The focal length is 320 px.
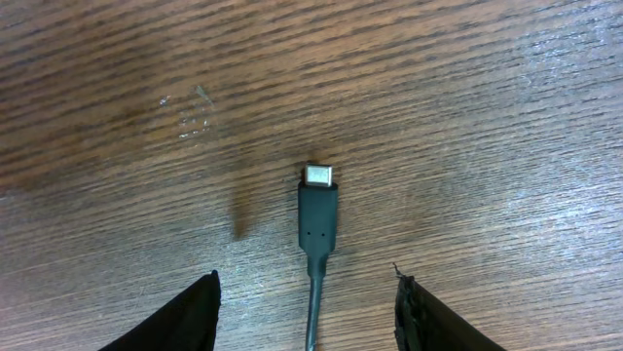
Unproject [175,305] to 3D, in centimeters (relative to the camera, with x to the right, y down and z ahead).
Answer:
(-3.0, 3.0, 7.1)

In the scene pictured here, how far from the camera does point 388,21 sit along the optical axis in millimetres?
83

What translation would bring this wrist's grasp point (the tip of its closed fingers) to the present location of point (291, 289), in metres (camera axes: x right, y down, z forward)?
(-0.006, 0.007, 0.022)

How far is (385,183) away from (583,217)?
6.8 cm

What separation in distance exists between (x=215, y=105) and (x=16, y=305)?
0.115 m

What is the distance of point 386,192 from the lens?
4.00 inches

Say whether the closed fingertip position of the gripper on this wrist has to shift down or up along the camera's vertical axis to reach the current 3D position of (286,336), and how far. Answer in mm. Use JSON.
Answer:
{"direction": "down", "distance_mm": 30}

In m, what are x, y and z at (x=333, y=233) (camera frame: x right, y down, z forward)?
(0.008, 0.019, 0.100)

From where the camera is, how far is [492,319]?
0.121 m

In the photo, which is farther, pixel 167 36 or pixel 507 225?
pixel 507 225

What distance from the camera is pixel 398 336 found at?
0.093 metres

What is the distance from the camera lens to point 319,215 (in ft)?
0.318

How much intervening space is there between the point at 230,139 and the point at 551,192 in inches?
4.08

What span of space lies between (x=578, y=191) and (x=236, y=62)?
11.4cm

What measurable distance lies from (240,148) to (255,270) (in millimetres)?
46

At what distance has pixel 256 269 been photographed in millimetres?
114

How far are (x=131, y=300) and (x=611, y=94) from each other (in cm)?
17.3

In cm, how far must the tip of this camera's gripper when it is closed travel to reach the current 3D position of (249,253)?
2.7

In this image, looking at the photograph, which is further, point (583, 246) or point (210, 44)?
point (583, 246)

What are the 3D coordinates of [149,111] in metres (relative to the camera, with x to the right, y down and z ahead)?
(-0.047, -0.019, 0.093)

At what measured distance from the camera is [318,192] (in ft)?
0.310

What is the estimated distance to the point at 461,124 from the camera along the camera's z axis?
93mm

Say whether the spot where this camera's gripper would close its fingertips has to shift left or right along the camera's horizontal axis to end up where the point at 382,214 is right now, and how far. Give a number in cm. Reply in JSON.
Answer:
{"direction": "right", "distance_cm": 2.5}

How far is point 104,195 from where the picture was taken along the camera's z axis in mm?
103

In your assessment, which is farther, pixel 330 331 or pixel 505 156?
pixel 330 331
